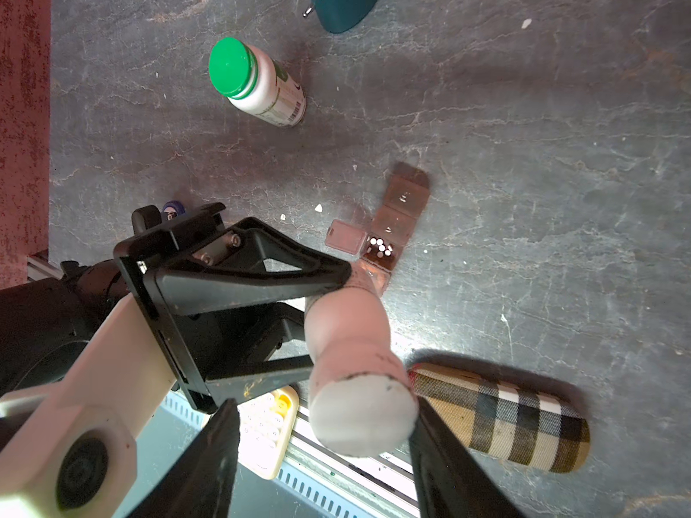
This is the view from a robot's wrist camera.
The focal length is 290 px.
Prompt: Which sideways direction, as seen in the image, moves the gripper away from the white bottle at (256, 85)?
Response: right

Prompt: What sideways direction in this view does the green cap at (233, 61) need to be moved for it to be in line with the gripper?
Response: right

